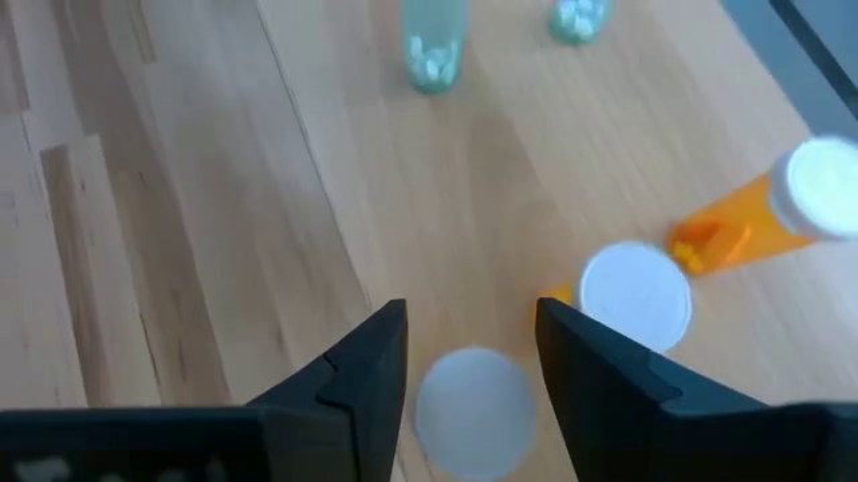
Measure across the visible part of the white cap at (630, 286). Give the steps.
True size ≈ 2.5 cm
Edges: (588, 265), (689, 317)
Apparent size = √((689 - 588)² + (317 - 265)²) = 114 px
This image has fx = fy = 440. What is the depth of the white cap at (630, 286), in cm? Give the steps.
Depth = focal length · true size / apparent size = 440 · 2.5 / 114 = 9.6 cm
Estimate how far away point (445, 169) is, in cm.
17.4
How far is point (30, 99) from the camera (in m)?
0.341
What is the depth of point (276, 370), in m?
0.294
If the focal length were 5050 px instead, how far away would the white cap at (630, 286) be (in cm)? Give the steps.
Depth = focal length · true size / apparent size = 5050 · 2.5 / 114 = 110.7 cm
